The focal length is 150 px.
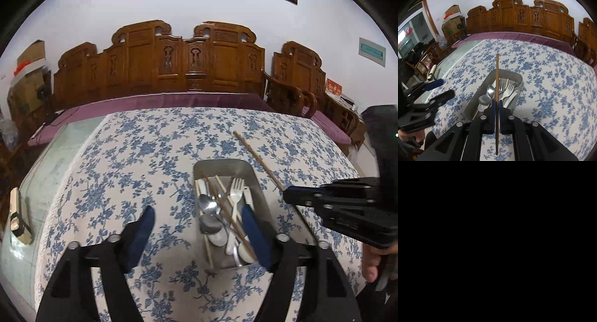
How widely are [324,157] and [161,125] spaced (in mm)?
619

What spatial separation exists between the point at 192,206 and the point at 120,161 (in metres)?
0.232

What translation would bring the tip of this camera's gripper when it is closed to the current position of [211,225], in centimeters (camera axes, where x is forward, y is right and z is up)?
(10.2, 2.0, -5.7)

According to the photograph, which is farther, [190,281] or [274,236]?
[190,281]

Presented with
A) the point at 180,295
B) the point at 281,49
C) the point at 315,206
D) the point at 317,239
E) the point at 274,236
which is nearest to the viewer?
the point at 274,236

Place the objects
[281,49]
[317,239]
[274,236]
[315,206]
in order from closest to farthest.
[274,236], [315,206], [317,239], [281,49]

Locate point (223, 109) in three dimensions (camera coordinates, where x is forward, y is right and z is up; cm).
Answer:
(61.8, 10.5, 25.7)

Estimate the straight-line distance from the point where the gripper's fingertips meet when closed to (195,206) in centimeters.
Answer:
16.3

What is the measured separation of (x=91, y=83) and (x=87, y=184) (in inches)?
49.79

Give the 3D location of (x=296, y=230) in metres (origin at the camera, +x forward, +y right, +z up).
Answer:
(0.251, 0.202, -0.128)

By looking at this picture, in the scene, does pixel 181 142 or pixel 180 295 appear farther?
pixel 181 142

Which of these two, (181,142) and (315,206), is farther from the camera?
(181,142)

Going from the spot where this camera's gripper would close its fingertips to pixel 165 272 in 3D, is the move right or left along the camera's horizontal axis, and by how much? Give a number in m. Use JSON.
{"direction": "left", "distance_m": 0.053}

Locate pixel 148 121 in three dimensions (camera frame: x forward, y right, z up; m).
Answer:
(0.525, -0.183, 0.174)

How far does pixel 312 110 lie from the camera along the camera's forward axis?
69.8cm

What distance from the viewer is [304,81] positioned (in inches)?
41.73

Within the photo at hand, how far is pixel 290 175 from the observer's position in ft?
1.176

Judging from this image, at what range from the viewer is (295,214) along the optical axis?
0.277 meters

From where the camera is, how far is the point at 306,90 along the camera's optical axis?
1103 millimetres

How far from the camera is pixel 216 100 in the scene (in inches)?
38.65

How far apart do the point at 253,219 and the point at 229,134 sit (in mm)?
411

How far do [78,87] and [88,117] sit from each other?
550mm

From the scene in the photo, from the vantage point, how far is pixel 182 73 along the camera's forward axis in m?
1.044

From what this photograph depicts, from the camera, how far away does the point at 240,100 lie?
1.015 meters

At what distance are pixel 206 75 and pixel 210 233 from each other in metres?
1.195

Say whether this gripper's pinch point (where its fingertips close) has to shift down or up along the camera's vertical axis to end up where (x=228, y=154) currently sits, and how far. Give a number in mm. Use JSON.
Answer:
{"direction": "up", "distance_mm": 71}

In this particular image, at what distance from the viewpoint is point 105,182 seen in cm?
32.1
